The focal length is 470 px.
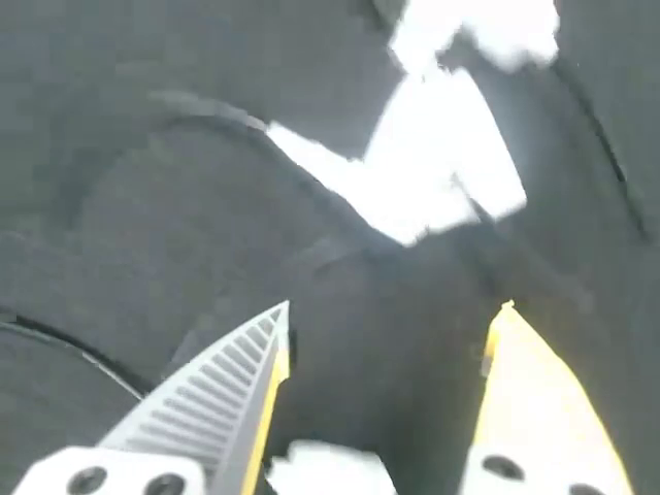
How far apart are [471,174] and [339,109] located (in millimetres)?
68

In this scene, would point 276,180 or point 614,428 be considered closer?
point 276,180

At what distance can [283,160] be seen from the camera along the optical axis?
19.9 cm

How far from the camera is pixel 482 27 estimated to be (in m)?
0.20

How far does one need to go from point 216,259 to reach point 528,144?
0.15 m

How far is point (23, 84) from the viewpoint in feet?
0.58

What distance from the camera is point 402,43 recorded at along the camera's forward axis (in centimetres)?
20.0

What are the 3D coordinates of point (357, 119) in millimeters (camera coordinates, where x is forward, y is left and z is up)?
(202, -17, 53)

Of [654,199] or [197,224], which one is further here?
[654,199]

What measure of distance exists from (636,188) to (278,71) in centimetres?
18.4

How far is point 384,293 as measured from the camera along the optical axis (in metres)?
0.22

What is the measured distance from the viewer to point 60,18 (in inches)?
6.91

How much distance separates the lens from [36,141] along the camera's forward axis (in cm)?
18.1

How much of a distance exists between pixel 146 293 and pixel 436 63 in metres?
0.16

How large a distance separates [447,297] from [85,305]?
6.30 inches

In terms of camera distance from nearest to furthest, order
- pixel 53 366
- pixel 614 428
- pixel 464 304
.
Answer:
1. pixel 53 366
2. pixel 464 304
3. pixel 614 428

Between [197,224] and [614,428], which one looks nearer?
[197,224]

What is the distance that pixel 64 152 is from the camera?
0.18 meters

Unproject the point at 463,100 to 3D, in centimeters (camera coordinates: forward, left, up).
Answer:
(20.9, -6.4, 6.3)

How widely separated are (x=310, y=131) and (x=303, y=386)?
11.5 cm

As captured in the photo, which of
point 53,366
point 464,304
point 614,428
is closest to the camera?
point 53,366

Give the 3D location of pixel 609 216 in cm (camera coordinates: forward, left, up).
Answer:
(23.3, -14.4, 1.3)

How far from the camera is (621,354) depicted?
0.818ft
